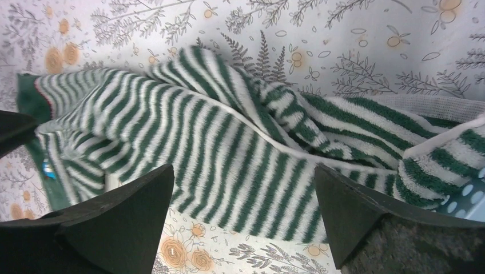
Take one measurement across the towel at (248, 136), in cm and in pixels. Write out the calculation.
True span ≈ 16.0 cm
Edges: (233, 230), (258, 78)
Span in pixels = √((258 - 233)² + (230 - 78)²) = 154 px
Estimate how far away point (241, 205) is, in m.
0.252
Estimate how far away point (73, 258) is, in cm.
6.4
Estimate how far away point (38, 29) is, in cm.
36.7
